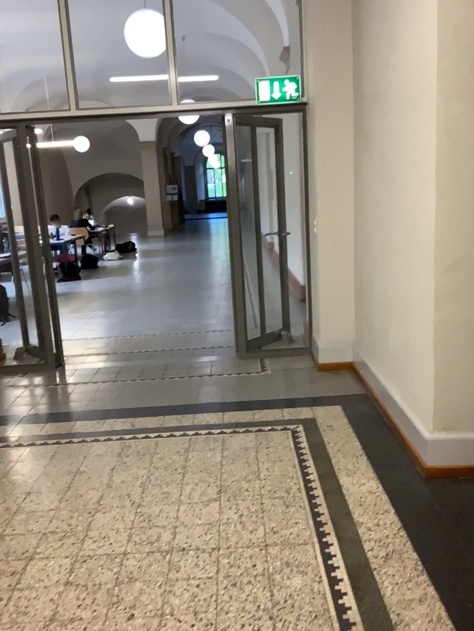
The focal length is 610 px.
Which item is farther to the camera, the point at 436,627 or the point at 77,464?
the point at 77,464

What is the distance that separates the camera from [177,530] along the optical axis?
2.76 meters

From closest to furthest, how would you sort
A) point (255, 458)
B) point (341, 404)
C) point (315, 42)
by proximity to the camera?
point (255, 458)
point (341, 404)
point (315, 42)

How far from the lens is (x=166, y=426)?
4.00 m

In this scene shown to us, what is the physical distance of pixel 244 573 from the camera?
2433mm

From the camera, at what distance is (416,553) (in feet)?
8.12

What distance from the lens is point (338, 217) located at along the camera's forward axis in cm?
480

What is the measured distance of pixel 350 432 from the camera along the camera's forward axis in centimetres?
371

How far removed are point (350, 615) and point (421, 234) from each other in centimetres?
177

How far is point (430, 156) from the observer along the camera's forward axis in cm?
286

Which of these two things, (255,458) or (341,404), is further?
(341,404)

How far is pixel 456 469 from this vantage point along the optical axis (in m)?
3.10

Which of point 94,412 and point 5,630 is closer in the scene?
point 5,630

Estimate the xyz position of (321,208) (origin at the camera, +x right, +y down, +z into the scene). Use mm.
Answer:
(664, -840, 4817)

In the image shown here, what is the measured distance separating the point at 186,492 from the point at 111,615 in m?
0.91

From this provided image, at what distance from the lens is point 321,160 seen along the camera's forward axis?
4745mm

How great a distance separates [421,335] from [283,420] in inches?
48.2

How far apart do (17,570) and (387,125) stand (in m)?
3.09

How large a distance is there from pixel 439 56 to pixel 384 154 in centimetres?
109

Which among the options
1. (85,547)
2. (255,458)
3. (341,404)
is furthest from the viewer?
(341,404)

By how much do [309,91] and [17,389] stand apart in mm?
3275

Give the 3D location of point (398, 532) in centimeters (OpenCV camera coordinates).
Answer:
(69, 93, 262)

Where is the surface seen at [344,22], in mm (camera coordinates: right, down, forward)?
(800, -2185, 4552)
